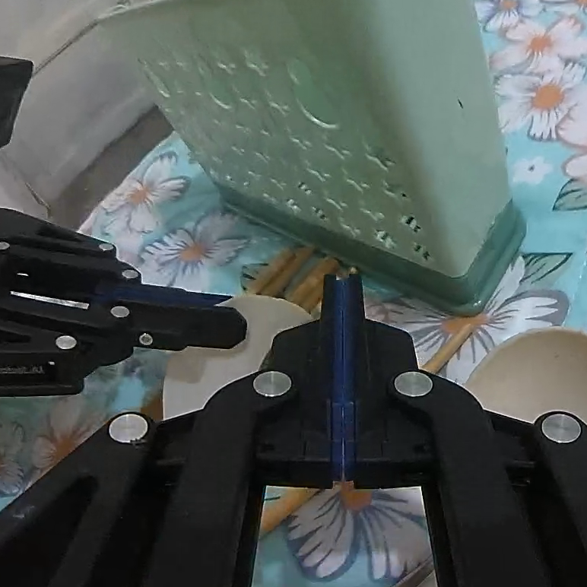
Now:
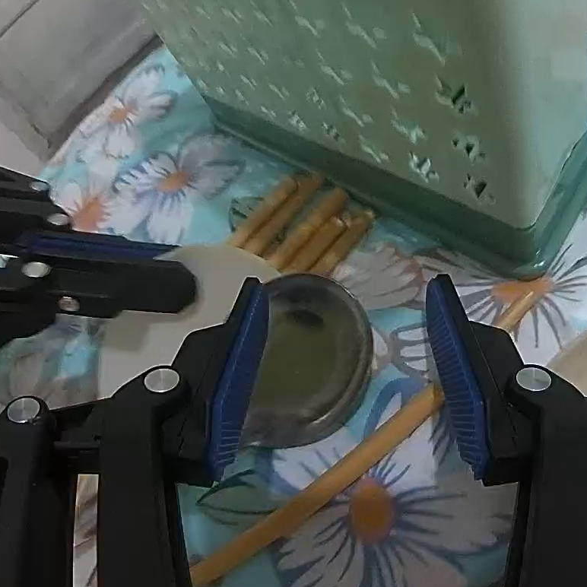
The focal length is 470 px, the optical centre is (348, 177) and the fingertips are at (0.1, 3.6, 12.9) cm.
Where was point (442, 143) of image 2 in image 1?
[395, 221]
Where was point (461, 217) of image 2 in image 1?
[415, 272]
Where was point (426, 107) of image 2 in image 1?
[381, 198]
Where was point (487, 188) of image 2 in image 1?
[429, 251]
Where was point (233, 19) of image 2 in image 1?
[242, 131]
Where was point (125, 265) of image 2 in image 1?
[191, 310]
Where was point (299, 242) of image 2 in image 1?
[301, 297]
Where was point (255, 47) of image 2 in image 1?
[259, 152]
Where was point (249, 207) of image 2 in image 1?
[256, 272]
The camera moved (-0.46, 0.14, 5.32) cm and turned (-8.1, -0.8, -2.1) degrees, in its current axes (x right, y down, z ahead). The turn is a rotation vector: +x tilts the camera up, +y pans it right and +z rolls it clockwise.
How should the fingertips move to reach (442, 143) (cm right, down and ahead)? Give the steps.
Same point in image 1: (395, 221)
Lens distortion: small
Corrected for the turn = (395, 221) rotated by (8.1, 0.8, 2.1) degrees = (401, 156)
Disparity in x = 401 − 442 = -41 px
Pixels from centre = 401 − 348 = 53 px
Depth = (focal length × move right − pixels from centre × move ahead) / disparity = (470 × (-0.46) − 53 × 5.32) / (-41) = (-216.2 − 281.96) / (-41) = -498.16 / (-41) = 12.2 cm
Right of the camera = (x − centre x) × depth / focal length = (442 − 348) × 12.2 / 470 = 2.4 cm
Down from the camera = (y − centre y) × depth / focal length = (143 − 177) × 12.2 / 470 = -0.9 cm
Offset = (right, down, depth) − fingertips = (2.4, -0.9, 12.2) − (0.1, 3.6, 12.9) = (2.3, -4.5, -0.7) cm
Between the fingers? no
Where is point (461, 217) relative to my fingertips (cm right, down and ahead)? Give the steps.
Same point in image 1: (415, 272)
Lens distortion: small
Corrected for the turn = (415, 272) rotated by (8.1, 0.8, 2.1) degrees = (418, 207)
Disparity in x = 418 − 461 = -43 px
Pixels from centre = 418 − 348 = 70 px
Depth = (focal length × move right − pixels from centre × move ahead) / disparity = (470 × (-0.46) − 70 × 5.32) / (-43) = (-216.2 − 372.4) / (-43) = -588.6 / (-43) = 13.7 cm
Right of the camera = (x − centre x) × depth / focal length = (461 − 348) × 13.7 / 470 = 3.3 cm
Down from the camera = (y − centre y) × depth / focal length = (217 − 177) × 13.7 / 470 = 1.2 cm
Offset = (right, down, depth) − fingertips = (3.3, 1.2, 13.7) − (0.1, 3.6, 12.9) = (3.2, -2.4, 0.8) cm
Between the fingers? no
